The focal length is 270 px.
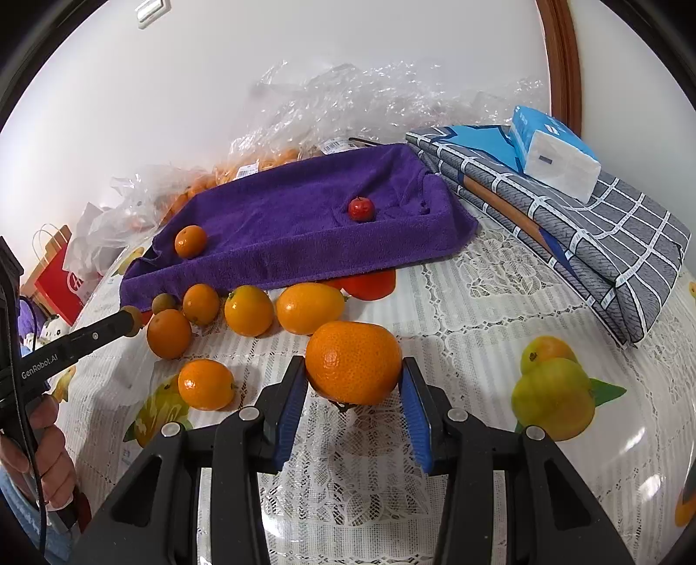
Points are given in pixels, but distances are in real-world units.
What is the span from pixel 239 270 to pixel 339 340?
126 millimetres

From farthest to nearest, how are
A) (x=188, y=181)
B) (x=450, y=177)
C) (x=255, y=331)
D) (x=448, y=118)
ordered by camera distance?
(x=188, y=181) > (x=448, y=118) > (x=450, y=177) > (x=255, y=331)

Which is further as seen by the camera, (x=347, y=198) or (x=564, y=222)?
(x=347, y=198)

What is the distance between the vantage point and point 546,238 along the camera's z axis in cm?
15.5

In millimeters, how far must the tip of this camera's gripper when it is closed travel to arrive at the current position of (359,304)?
58

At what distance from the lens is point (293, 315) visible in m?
0.153

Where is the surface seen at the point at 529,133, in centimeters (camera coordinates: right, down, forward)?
(18.2, -16.8, 19.3)

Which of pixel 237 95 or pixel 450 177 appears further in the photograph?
pixel 237 95

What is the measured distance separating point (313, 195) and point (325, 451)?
0.909 feet

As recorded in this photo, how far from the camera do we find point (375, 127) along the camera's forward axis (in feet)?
1.193

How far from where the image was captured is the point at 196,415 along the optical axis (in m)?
0.137

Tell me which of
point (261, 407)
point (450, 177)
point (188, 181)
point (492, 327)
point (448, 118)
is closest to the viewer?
point (261, 407)

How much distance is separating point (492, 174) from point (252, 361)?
0.236 m

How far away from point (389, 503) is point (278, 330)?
5.06 inches

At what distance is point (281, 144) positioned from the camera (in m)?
0.399

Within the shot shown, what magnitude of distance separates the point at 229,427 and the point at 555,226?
21.0 centimetres

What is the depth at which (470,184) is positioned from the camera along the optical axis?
0.719ft

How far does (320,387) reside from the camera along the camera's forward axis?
0.344 feet

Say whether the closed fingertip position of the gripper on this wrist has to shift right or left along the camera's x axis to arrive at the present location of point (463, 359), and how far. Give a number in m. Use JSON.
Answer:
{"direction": "right", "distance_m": 0.059}

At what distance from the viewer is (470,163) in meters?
0.208

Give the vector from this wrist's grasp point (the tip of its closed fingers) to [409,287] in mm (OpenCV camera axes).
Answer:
(37, -42, 50)

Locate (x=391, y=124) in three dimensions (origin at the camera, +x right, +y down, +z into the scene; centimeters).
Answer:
(6.2, -27.6, 36.6)

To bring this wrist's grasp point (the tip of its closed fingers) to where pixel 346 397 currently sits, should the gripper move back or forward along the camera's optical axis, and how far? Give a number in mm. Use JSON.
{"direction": "back", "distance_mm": 27}

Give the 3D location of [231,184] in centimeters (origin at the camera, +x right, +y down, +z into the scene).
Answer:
(-18.0, -16.6, 34.3)

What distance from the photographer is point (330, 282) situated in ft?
0.650

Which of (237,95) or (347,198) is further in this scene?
(237,95)

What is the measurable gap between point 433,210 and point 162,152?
2.031 ft
